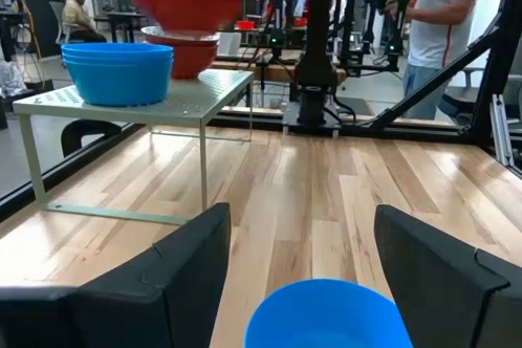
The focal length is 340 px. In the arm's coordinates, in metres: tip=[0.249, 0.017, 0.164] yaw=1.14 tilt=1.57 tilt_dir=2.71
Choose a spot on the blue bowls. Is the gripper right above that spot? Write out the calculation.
Blue bowls: pixel (120, 70)
Spot straight below the gripper: below the picture
Offset right in the picture ≈ -0.178 m
Offset up in the picture ≈ 0.268 m
Picture right, in the arm's axes = (cos(yaw), sin(yaw)) = (cos(1.14), sin(1.14)) = (0.418, 0.909)
Picture up, in the arm's axes = (-sin(yaw), cos(yaw)) = (-0.909, 0.418)
Move = offset right · picture right + offset up · picture up = -0.178 · (0.418, 0.909) + 0.268 · (-0.909, 0.418) = (-0.318, -0.050) m
New position = tip + move = (0.249, 0.017) + (-0.318, -0.050) = (-0.069, -0.033) m
Distance to move = √((-0.318)² + (-0.050)²) = 0.322 m
Lined up (within 0.02 m)? 0.322 ≥ 0.02, so no
